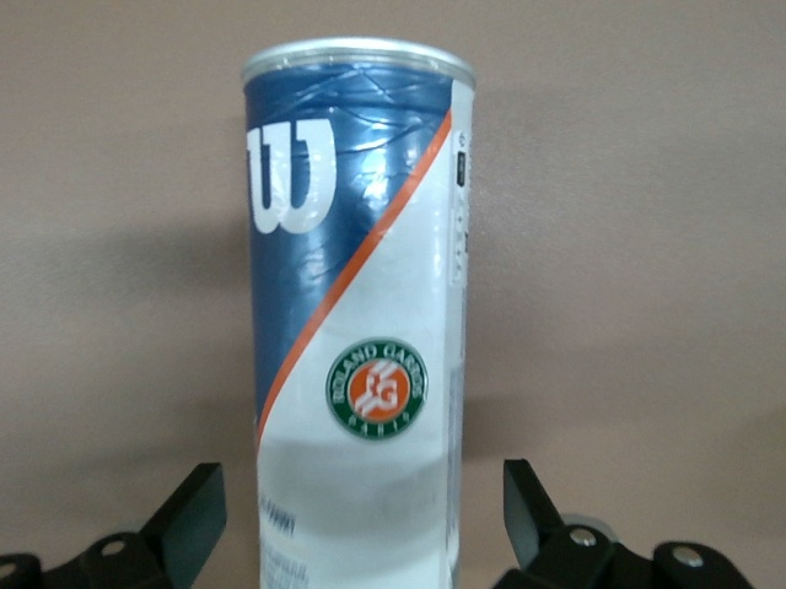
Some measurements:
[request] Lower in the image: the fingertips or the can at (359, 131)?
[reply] the fingertips
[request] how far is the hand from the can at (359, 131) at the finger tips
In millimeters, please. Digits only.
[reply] 111
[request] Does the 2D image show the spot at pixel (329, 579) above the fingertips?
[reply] no
